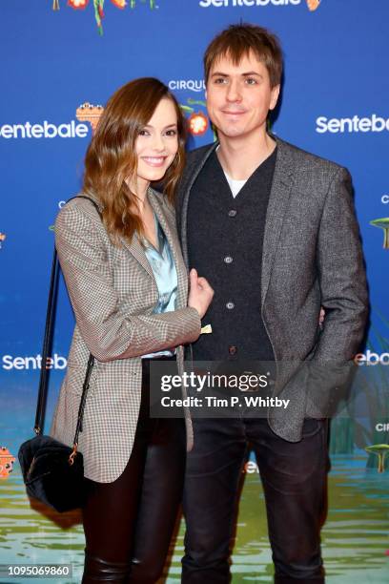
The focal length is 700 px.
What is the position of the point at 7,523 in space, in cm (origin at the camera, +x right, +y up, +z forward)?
(-92, -113, 342)

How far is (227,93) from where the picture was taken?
2.48 m

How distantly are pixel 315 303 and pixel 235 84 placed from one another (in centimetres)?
84

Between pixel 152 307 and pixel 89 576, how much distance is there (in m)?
0.88

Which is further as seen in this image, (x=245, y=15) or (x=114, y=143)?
(x=245, y=15)

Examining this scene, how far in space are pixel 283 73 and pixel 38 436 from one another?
6.18 ft

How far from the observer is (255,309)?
2.50 metres

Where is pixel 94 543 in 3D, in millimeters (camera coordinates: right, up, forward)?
(-318, -801, 2230)

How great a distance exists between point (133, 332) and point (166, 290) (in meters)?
0.24

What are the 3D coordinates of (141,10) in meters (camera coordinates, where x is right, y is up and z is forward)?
(-0.23, 1.24, 3.09)

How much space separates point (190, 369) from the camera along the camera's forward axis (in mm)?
2568

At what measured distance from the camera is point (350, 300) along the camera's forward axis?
2.44m

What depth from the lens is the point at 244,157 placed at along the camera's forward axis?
256cm

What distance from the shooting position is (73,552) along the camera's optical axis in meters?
3.43

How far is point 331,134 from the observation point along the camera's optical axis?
3.14 meters

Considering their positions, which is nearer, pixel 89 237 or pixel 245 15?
pixel 89 237

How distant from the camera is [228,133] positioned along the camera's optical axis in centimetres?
248

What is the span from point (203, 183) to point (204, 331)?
56 centimetres

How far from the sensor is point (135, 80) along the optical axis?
7.64ft

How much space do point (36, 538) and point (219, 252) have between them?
1843 millimetres
